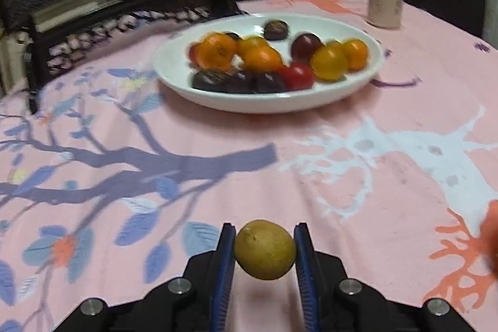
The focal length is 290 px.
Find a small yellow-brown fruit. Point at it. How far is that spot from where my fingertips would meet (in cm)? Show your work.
Where the fingertips would meet: pixel (262, 232), depth ≈ 13.1 cm
Small yellow-brown fruit: pixel (264, 248), depth ≈ 10.5 cm
Ahead = object depth − fingertip depth = 10.5 − 13.1 = -2.6 cm
Right of the fingertips ≈ 0.1 cm
Down from the fingertips ≈ -0.1 cm
Distance = √(ahead² + right² + down²) = √((-2.6)² + 0.1² + (-0.1)²) = 2.6 cm
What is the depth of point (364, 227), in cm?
17.1
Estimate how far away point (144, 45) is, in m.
0.440
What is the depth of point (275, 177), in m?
0.207
